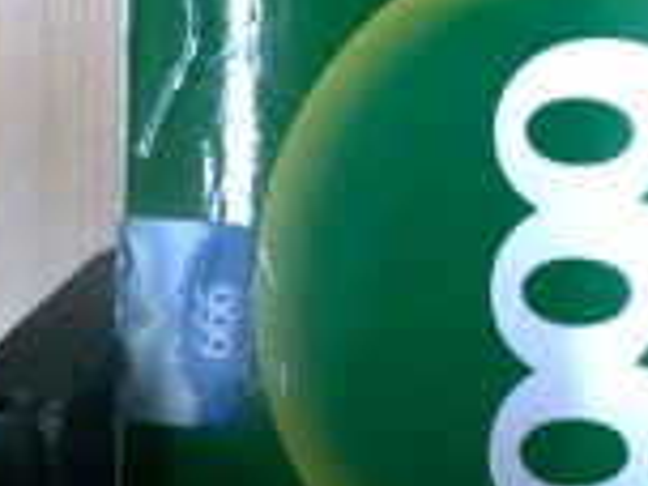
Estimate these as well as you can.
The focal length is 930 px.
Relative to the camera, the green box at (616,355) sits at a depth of 7 centimeters.
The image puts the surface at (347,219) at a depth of 7 centimeters.
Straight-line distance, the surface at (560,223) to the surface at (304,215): 2 centimeters.
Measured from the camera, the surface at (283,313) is 7 centimeters away.
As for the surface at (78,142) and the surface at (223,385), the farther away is the surface at (78,142).
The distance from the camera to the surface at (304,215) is 7 centimeters.
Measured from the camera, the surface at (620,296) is 7 centimeters away.
